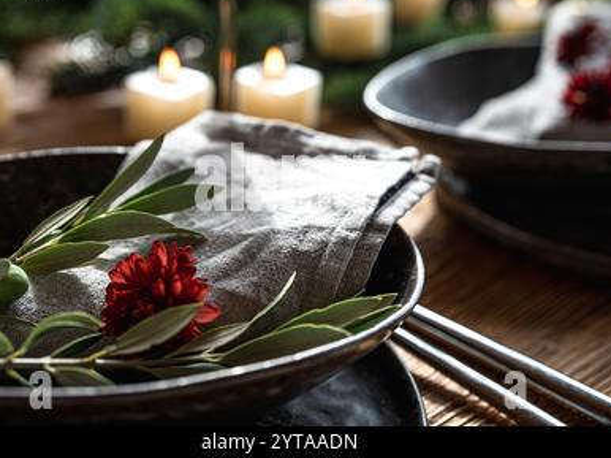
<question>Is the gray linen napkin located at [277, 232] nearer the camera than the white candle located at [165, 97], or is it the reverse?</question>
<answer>the gray linen napkin</answer>
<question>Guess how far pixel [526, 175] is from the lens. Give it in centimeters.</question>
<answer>88.6 cm</answer>
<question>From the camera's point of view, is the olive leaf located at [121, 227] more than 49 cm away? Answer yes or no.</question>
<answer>yes</answer>
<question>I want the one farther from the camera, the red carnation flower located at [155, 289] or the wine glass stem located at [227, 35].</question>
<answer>the wine glass stem</answer>
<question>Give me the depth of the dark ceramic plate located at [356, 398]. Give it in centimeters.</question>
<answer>71.7 cm</answer>
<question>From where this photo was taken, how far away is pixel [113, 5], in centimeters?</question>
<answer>117.2 cm</answer>
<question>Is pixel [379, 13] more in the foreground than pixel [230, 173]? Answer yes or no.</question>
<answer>no</answer>
